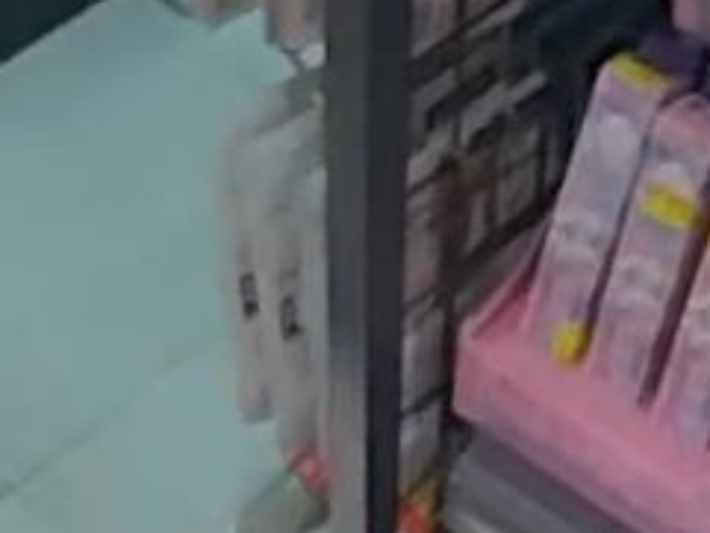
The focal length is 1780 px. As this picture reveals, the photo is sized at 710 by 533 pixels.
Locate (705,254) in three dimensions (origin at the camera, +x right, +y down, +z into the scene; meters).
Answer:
(0.122, -0.004, 0.612)

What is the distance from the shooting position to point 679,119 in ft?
1.972

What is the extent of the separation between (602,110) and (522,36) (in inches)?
4.93

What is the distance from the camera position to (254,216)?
0.676 metres

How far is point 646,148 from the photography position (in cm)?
61.1

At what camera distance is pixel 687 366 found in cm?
63.8

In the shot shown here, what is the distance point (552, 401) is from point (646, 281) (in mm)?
69

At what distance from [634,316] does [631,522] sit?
0.081 metres

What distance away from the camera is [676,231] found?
615 millimetres

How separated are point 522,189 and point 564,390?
3.40 inches

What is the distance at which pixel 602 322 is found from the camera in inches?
25.88

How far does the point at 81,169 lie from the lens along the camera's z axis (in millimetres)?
2311

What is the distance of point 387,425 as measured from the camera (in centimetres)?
67.3

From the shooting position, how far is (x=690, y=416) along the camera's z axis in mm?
642

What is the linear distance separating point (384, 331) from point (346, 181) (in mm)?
74

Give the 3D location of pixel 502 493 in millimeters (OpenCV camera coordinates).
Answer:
(58, 90, 701)

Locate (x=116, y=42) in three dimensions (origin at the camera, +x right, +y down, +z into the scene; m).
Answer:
(-0.299, -0.281, 2.245)

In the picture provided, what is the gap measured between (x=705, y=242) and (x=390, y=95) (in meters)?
0.130
